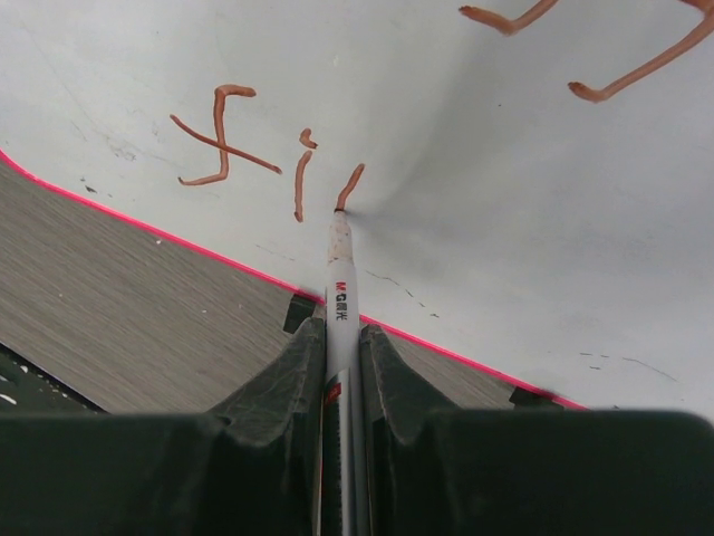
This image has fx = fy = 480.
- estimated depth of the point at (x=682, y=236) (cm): 13
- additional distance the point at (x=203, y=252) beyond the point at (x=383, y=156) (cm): 11
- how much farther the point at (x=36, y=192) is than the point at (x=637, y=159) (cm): 17
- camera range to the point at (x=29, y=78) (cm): 18
